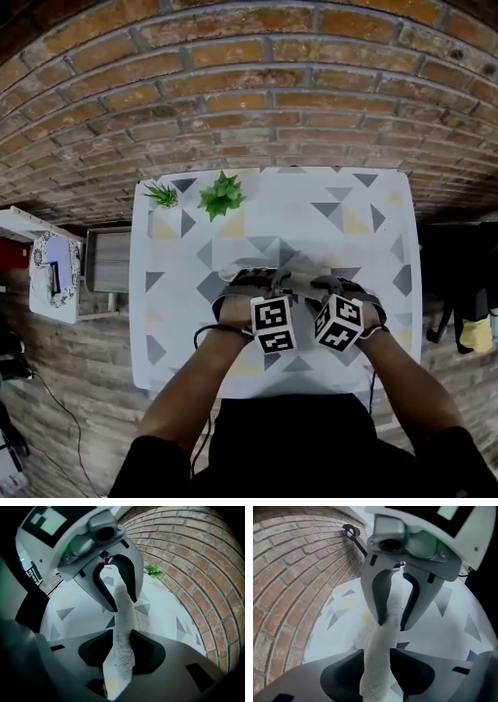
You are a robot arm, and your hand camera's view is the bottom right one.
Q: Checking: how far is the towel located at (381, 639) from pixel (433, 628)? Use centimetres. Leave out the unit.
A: 11
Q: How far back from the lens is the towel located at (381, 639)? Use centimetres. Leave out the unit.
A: 11
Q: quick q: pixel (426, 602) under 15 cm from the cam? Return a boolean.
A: true
